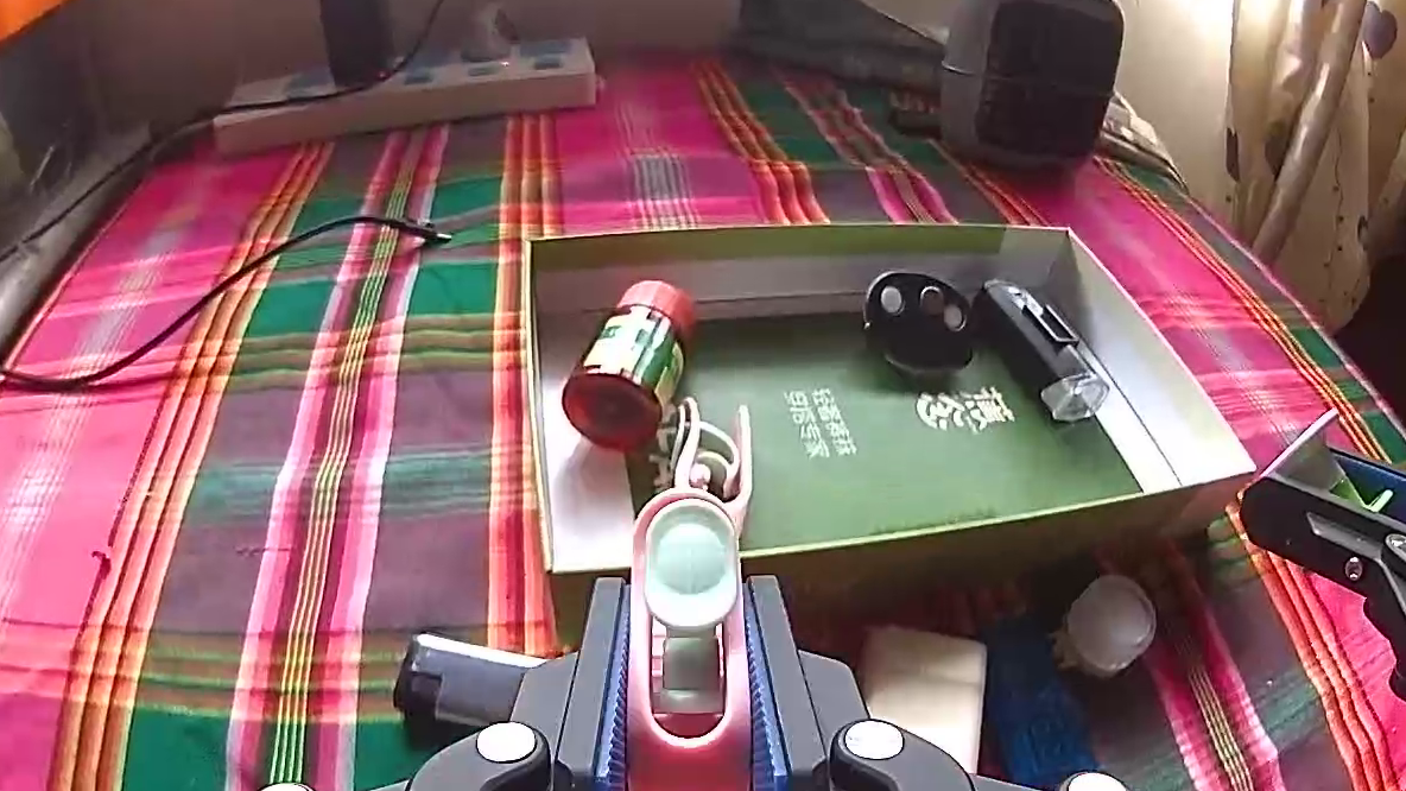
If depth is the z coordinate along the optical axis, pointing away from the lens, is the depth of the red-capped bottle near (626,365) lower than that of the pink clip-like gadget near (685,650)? no
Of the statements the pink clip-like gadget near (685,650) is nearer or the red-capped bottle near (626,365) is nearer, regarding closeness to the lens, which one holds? the pink clip-like gadget is nearer
